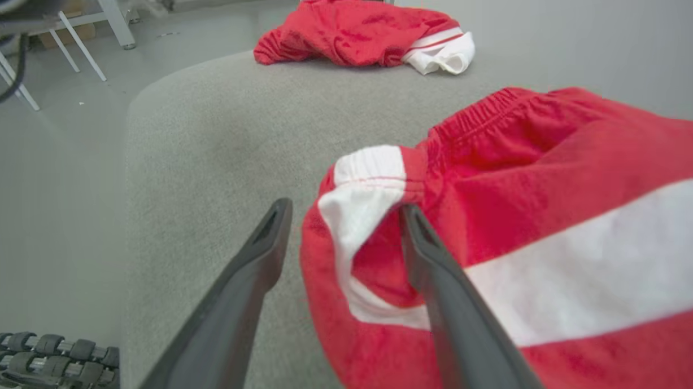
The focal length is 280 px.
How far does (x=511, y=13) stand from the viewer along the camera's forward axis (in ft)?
1.973

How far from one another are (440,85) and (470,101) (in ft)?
0.133

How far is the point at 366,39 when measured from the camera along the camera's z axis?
31.3cm

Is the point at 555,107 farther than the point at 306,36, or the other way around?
the point at 306,36

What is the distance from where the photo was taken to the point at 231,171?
8.07 inches

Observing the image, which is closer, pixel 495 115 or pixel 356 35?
pixel 495 115

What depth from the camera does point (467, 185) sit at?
0.134 m

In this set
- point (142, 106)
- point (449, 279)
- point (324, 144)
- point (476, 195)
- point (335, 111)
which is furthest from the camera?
point (142, 106)

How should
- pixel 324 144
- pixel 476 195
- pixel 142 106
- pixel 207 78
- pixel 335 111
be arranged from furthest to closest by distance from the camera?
pixel 207 78 → pixel 142 106 → pixel 335 111 → pixel 324 144 → pixel 476 195

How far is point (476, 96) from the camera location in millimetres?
259

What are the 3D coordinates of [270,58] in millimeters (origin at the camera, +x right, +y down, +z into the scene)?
(-94, -170, 341)

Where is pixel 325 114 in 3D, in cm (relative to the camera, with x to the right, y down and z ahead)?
(-1.9, -7.2, 24.5)

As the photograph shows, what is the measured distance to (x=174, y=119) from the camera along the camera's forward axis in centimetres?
26.4

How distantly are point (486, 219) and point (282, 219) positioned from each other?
0.091 metres

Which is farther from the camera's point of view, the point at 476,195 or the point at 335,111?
the point at 335,111

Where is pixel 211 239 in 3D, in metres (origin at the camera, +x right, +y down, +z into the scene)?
(-0.080, 0.027, 0.163)

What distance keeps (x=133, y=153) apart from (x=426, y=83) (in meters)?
0.280

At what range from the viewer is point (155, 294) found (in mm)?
144

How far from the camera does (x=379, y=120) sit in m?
0.232

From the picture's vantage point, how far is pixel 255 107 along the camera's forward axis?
26.5 centimetres

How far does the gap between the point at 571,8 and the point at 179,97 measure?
692 mm

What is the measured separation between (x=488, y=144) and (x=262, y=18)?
101.35 inches

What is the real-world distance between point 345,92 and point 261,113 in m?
0.083
